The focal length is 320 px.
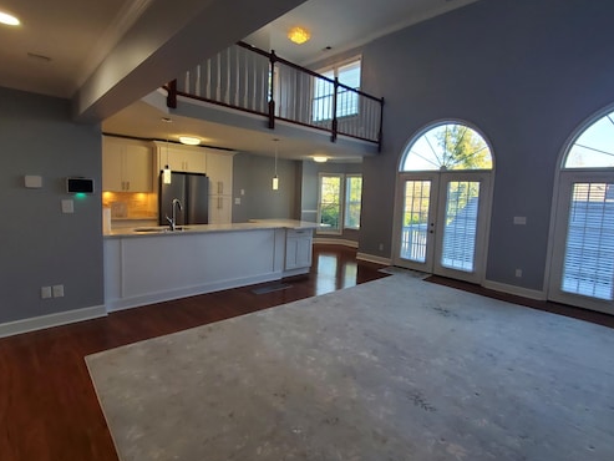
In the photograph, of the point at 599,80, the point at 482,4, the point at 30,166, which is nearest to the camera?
the point at 30,166

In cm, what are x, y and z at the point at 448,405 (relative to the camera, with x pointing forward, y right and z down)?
(233, 103, 126)

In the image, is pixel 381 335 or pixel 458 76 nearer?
pixel 381 335

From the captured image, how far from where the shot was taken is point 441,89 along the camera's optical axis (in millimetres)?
5712

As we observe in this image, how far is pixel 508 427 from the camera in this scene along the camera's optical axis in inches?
83.3

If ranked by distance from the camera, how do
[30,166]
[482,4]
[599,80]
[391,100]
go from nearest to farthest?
1. [30,166]
2. [599,80]
3. [482,4]
4. [391,100]

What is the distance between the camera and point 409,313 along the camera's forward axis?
4050mm

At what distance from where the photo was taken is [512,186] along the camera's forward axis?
4.93 metres

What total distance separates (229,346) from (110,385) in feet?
3.12

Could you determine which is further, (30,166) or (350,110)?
(350,110)

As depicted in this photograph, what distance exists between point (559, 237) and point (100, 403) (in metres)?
5.66

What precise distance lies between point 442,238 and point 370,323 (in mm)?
2949

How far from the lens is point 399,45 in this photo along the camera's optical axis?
6305 millimetres

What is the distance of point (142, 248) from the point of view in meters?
4.13

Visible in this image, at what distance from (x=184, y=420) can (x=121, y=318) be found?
211cm

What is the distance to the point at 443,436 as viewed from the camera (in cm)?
204

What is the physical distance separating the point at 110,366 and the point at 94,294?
1.32 metres

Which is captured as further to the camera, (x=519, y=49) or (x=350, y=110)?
(x=350, y=110)

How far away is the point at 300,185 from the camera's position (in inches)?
351

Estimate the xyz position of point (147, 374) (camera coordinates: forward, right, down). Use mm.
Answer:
(2706, -1249, 1130)

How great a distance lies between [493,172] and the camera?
5118 mm

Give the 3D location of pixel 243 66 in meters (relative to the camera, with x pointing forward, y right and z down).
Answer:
(5.15, -1.00, -2.64)

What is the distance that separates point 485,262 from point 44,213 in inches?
236
